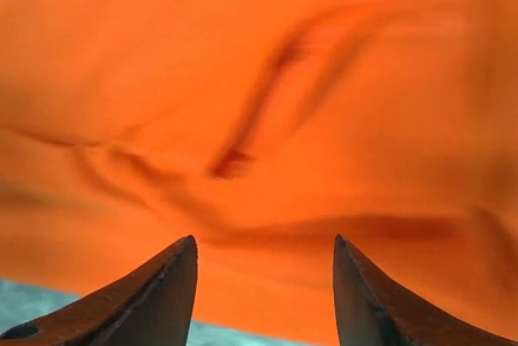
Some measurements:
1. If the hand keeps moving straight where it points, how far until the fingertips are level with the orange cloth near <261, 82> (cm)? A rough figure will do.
9 cm
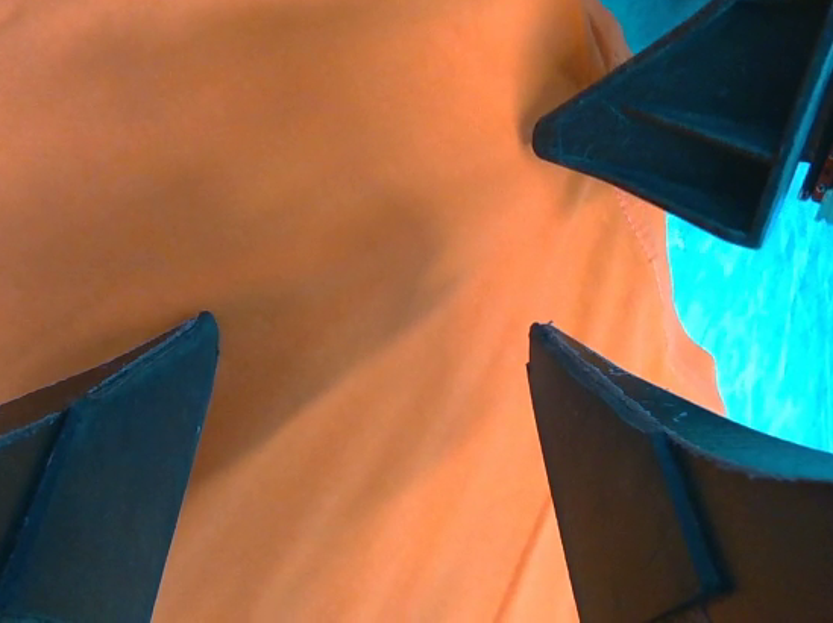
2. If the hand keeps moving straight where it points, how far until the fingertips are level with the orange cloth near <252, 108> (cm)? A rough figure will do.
5 cm
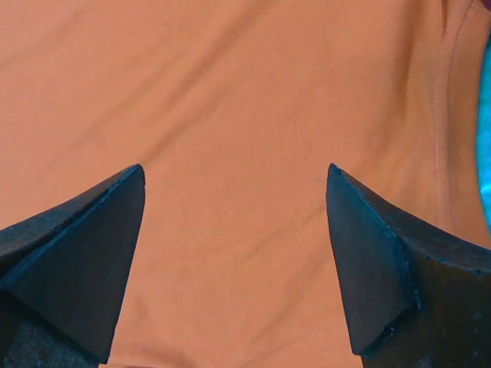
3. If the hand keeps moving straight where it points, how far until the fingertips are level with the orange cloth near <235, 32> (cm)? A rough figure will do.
18 cm
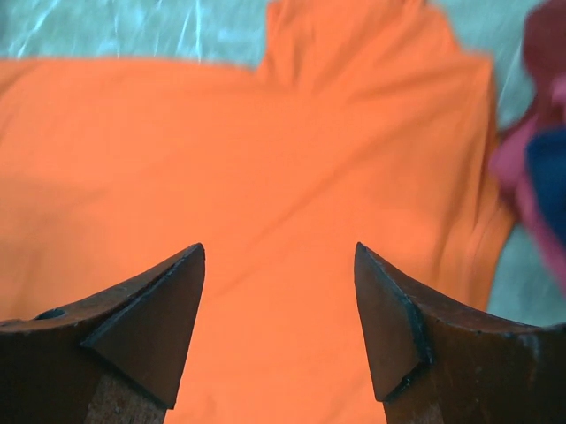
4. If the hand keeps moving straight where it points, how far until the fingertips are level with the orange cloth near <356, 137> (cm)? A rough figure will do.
18 cm
